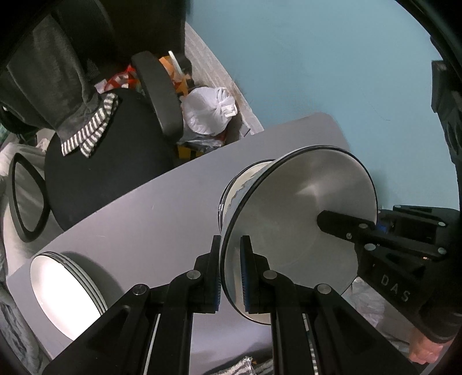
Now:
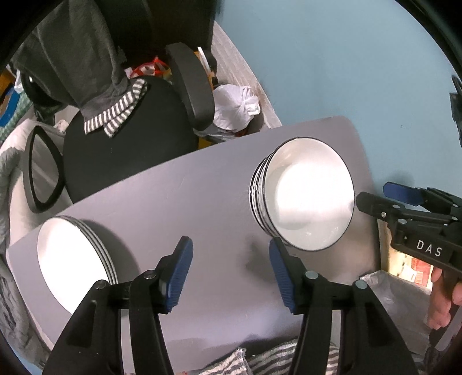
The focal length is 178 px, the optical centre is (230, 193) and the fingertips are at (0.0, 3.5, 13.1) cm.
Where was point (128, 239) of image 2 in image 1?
[112, 268]
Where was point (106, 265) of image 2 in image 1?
[95, 298]
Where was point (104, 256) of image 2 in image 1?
[92, 290]
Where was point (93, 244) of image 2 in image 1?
[79, 280]
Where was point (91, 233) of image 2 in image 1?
[77, 268]
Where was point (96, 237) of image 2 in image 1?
[82, 272]
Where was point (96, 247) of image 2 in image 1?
[83, 283]
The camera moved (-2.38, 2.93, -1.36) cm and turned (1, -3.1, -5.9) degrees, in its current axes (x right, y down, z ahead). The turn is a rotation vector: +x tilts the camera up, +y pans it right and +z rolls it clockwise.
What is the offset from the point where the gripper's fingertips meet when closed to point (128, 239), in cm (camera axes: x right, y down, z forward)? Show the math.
Same point in image 1: (112, 268)
Lens distortion: too large to triangulate
Estimated depth ≈ 21.4 cm
Right of the camera ≈ -14.3 cm
Down from the camera ≈ 6.4 cm
Offset = (right, down, depth) - fingertips = (-14.3, 6.4, 21.4) - (0.0, 3.5, 13.1) = (-14.3, 2.9, 8.3) cm
Is that point where the fingertips would close? no
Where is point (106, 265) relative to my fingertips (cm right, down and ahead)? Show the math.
Same point in image 1: (95, 298)
Lens distortion: too large to triangulate
Estimated depth ≈ 17.2 cm
Right of the camera ≈ -15.7 cm
Down from the camera ≈ 9.2 cm
Offset = (right, down, depth) - fingertips = (-15.7, 9.2, 17.2) - (0.0, 3.5, 13.1) = (-15.7, 5.7, 4.1) cm
Is that point where the fingertips would close? no
